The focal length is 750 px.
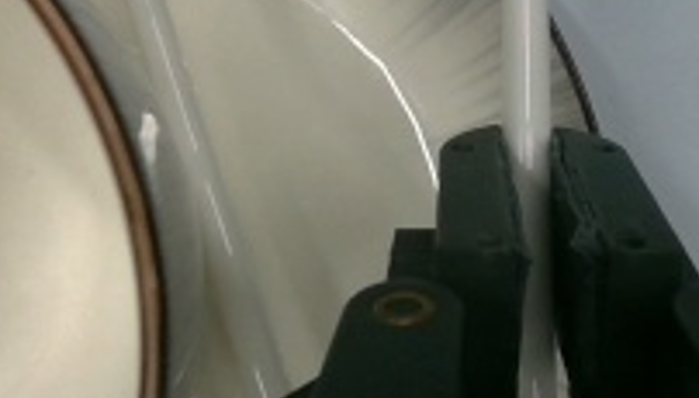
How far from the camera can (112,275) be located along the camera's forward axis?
131 millimetres

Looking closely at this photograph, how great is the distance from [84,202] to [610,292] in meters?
0.09

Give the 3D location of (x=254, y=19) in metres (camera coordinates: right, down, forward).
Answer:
(-0.014, -0.028, 0.120)

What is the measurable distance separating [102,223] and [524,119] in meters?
0.07

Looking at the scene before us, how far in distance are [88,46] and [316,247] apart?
59 millimetres

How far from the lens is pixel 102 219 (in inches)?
5.11

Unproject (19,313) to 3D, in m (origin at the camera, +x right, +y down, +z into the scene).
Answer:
(-0.053, 0.018, 0.135)

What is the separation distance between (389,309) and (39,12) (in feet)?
0.14

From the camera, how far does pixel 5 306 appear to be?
135 millimetres

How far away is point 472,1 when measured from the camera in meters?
0.12

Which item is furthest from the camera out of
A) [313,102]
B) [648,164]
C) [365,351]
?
[648,164]

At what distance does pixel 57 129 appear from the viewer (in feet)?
0.42

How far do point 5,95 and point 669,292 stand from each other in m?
0.11

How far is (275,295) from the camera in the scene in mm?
119

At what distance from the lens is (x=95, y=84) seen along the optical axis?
0.07 metres

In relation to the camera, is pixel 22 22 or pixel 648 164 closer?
pixel 22 22

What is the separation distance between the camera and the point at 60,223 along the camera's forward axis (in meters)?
0.13

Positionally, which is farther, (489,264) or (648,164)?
(648,164)

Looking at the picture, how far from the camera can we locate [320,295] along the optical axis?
0.400 feet

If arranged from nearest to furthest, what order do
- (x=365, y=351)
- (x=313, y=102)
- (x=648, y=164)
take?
(x=365, y=351), (x=313, y=102), (x=648, y=164)

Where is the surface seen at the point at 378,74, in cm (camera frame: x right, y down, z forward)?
(0.5, -2.0, 12.2)

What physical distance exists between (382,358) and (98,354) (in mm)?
81
